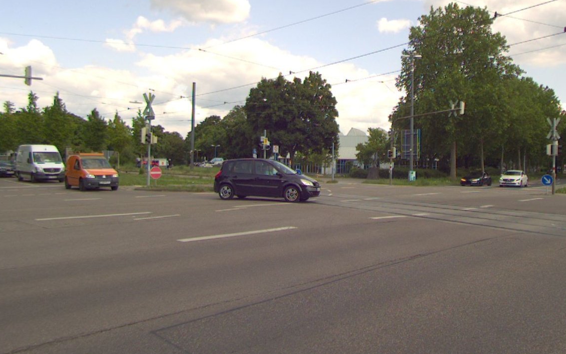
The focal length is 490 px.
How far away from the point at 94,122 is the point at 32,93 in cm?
1125

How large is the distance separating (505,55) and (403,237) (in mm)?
48011

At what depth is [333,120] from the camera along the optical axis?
6252 centimetres

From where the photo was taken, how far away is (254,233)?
958cm

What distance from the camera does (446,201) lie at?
1844 cm

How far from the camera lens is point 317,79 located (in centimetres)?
6249

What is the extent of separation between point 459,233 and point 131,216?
24.8ft

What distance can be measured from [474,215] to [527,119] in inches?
2513

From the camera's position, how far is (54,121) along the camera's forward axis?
41.8 meters

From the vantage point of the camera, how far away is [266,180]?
735 inches

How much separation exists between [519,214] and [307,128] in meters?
45.4

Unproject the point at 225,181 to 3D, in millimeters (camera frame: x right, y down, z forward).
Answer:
(-2222, 154, 19347)

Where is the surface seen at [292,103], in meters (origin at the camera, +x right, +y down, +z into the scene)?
(1.24, -8.39, 57.85)

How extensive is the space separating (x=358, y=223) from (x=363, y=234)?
1541mm

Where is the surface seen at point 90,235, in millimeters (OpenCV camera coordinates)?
(-3470, 1008, 9073)

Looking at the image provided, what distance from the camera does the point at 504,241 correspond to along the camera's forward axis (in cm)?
885

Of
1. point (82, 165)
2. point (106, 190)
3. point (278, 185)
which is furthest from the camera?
point (82, 165)

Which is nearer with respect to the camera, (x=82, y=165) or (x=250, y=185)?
(x=250, y=185)

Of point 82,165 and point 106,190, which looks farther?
point 82,165

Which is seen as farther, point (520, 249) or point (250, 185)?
point (250, 185)

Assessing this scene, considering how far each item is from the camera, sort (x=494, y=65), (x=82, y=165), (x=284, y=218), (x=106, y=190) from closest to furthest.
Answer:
1. (x=284, y=218)
2. (x=106, y=190)
3. (x=82, y=165)
4. (x=494, y=65)

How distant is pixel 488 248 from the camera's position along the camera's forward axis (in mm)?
8210

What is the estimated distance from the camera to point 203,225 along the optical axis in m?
10.6
